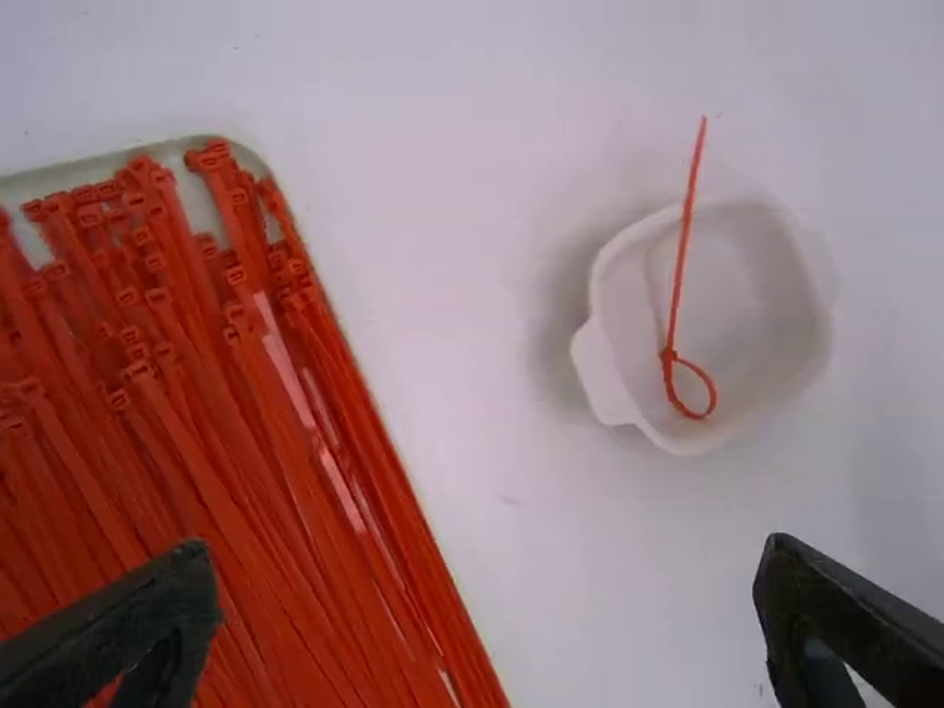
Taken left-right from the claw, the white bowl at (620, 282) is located nine centimetres right.
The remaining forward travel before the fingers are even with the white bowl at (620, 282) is thirty centimetres.
